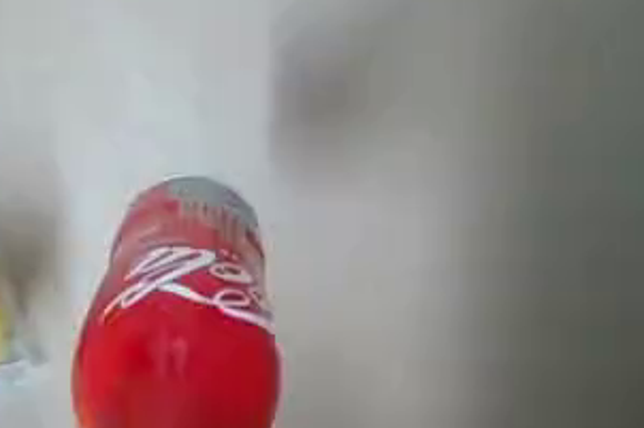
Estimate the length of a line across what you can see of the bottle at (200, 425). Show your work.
Actual size ≈ 4.3 cm
Opposite edges: (77, 425), (271, 425)
Apparent size = 271 − 77 = 194 px
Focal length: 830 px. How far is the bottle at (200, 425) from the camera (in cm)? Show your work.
Distance from the camera = focal length × actual size ÷ apparent size = 830 × 4.3 ÷ 194 = 18.4 cm
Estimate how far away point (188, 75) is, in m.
0.426
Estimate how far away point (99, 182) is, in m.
0.450
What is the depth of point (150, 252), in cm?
22.1
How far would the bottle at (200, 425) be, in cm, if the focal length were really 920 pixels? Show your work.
Distance from the camera = focal length × actual size ÷ apparent size = 920 × 4.3 ÷ 194 = 20.4 cm
